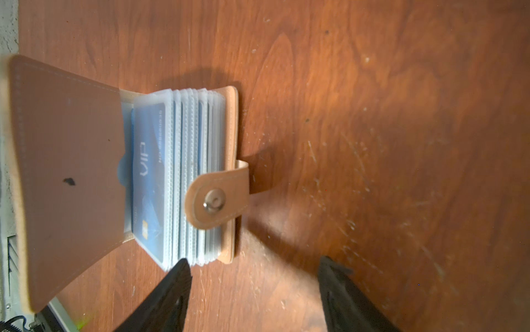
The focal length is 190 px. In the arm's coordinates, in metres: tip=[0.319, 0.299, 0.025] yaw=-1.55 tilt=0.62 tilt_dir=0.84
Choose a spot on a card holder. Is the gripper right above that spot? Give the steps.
Card holder: at (63, 128)
Where the gripper would land: (269, 255)
Gap right in the image ≈ -0.079 m
Gap up in the image ≈ 0.066 m
Image right, in the arm's axes = (cos(yaw), sin(yaw)) = (cos(-1.55), sin(-1.55)) = (0.021, -1.000)
Image up, in the arm's axes = (-sin(yaw), cos(yaw)) = (1.000, 0.021)
Move = gap right × image right + gap up × image up = -0.079 × (0.021, -1.000) + 0.066 × (1.000, 0.021) = (0.064, 0.080) m
Goal = tip + move = (0.319, 0.299) + (0.064, 0.080) = (0.383, 0.379) m
Length of the move = √(0.064² + 0.080²) = 0.102 m
Lined up (within 0.02 m)? 0.102 ≥ 0.02, so no
